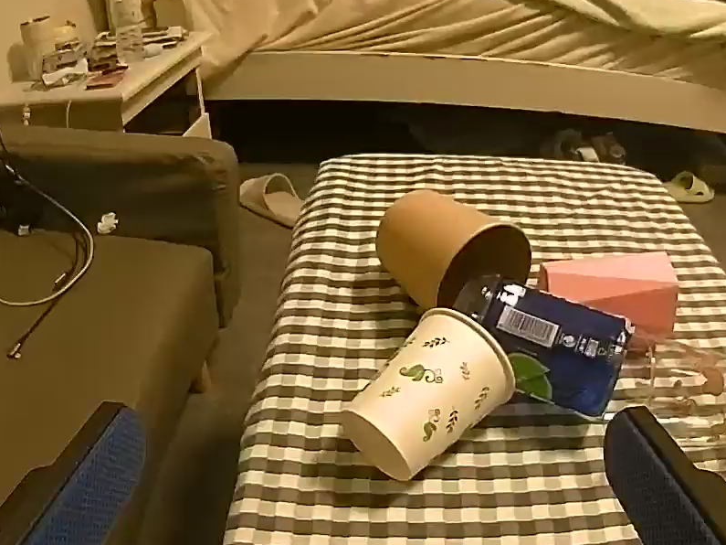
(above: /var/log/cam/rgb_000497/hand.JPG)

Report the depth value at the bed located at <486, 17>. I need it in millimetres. 1352 millimeters
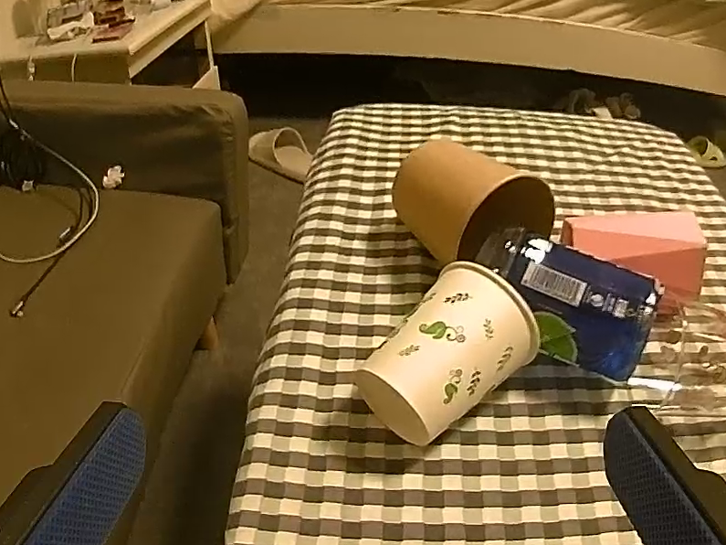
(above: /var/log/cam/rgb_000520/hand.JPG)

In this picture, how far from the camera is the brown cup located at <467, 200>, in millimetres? 332 millimeters
